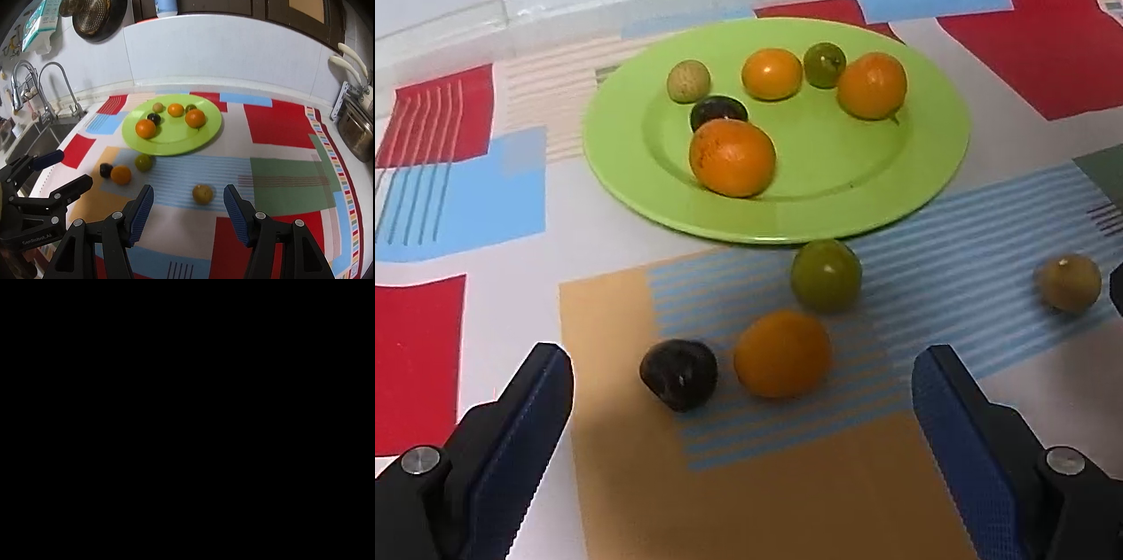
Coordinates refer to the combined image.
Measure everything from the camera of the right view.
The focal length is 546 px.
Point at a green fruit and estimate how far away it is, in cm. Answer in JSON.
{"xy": [825, 275], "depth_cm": 21.0}
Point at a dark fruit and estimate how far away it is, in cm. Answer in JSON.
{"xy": [679, 373], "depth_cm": 18.1}
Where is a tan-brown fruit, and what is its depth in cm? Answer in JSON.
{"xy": [1069, 283], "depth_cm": 19.7}
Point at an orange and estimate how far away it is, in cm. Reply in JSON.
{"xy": [782, 354], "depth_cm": 18.0}
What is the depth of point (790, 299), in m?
0.23
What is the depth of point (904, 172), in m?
0.26
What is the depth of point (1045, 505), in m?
0.06
